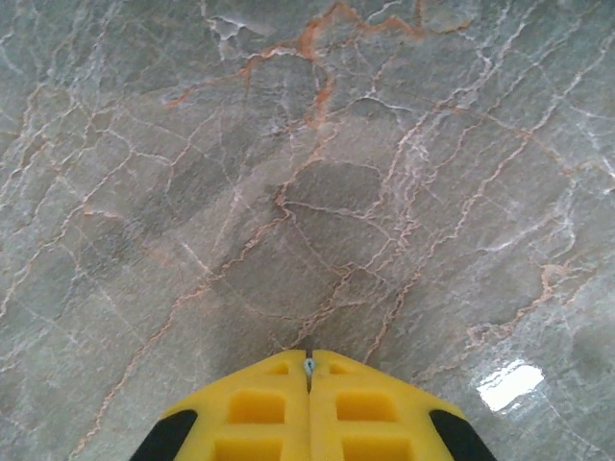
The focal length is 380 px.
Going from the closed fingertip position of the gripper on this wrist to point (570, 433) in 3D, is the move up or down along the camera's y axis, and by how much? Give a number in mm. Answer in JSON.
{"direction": "down", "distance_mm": 17}

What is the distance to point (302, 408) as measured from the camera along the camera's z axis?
0.064 metres

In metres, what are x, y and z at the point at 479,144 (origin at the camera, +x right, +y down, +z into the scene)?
(0.041, -0.020, 0.091)

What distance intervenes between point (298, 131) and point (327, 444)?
0.218ft

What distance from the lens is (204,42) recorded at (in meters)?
0.091

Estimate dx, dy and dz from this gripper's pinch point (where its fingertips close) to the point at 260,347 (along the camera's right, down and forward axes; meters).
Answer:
(-0.013, -0.005, 0.002)

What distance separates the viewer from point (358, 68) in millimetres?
90

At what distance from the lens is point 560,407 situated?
9.4cm

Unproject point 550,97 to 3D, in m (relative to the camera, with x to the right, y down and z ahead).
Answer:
(0.057, -0.031, 0.089)

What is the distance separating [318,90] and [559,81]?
5.8 cm

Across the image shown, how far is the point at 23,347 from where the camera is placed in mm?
97

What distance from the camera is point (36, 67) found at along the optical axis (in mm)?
92

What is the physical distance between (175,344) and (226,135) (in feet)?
0.178

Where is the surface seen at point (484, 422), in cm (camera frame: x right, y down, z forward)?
(4.4, 5.0, 9.5)

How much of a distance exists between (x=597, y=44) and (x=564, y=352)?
75 millimetres

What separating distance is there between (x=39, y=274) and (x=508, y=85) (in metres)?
0.126

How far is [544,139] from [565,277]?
34mm

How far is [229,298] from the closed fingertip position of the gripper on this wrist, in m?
0.027

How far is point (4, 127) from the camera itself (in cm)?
9.3

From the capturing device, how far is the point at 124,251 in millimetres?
95

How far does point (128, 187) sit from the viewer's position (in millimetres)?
94

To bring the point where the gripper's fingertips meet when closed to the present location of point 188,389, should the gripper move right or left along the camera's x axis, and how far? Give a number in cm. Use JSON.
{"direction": "left", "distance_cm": 3.2}
